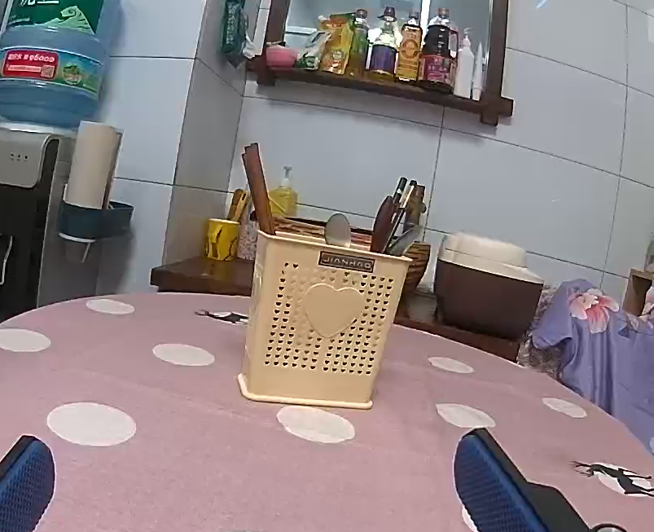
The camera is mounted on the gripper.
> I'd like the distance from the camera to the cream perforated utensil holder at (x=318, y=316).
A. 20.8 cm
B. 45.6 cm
B
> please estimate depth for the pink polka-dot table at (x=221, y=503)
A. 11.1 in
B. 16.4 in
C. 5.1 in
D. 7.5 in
A
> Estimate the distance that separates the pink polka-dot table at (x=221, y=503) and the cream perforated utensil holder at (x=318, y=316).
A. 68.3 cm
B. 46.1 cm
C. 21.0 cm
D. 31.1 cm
C
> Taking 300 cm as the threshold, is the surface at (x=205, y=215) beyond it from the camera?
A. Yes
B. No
B
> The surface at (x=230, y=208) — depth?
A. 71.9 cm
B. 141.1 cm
B
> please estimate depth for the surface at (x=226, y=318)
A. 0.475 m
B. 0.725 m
B
